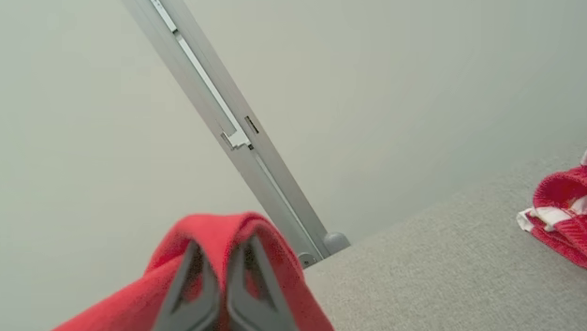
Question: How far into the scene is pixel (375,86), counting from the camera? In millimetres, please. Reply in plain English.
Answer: Its depth is about 778 millimeters.

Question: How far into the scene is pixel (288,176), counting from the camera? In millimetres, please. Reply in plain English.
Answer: Its depth is about 817 millimeters.

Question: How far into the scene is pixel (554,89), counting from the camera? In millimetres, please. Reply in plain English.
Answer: Its depth is about 784 millimeters.

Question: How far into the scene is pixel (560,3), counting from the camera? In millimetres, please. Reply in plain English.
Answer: Its depth is about 750 millimeters.

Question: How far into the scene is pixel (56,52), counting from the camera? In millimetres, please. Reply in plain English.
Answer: Its depth is about 699 millimeters.

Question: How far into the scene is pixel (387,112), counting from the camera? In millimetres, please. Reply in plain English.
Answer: Its depth is about 790 millimeters.

